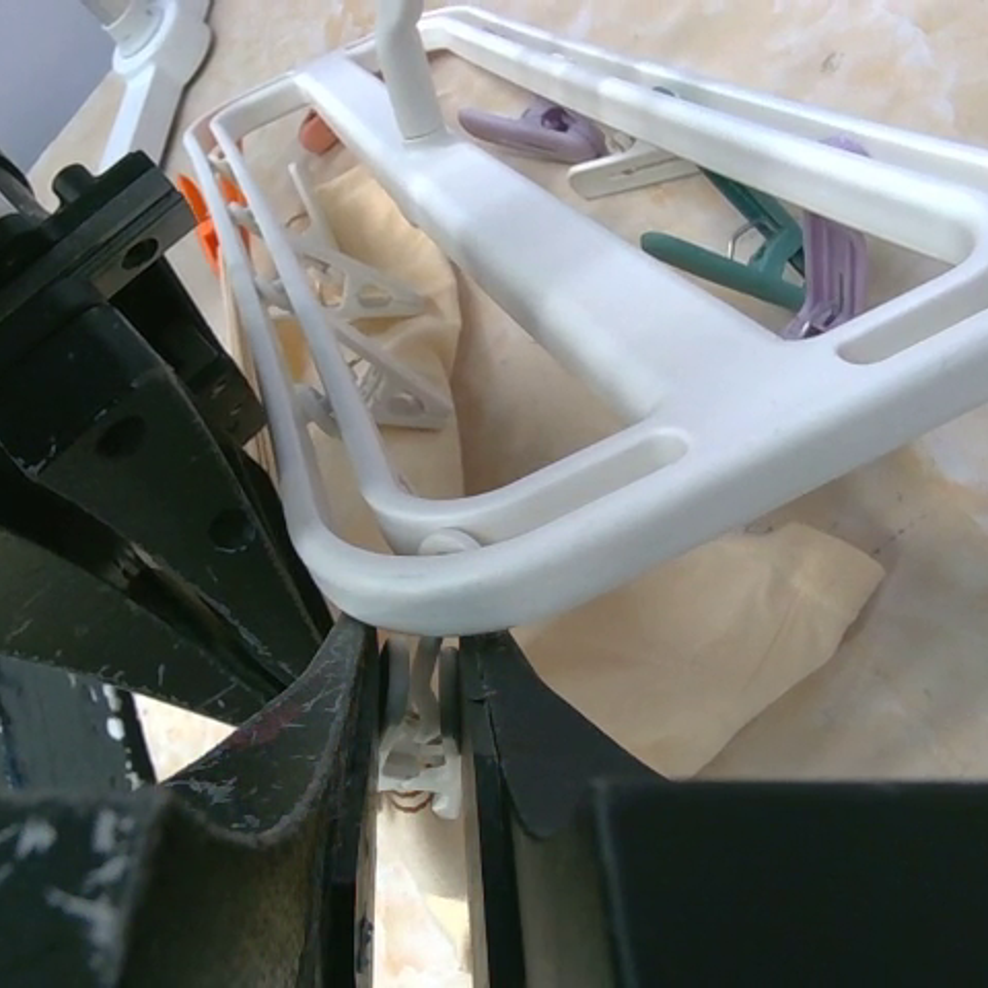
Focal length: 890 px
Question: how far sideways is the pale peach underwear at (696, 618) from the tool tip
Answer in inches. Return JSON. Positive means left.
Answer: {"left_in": -2.4}

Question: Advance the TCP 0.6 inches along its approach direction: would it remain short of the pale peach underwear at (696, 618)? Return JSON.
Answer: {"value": true}

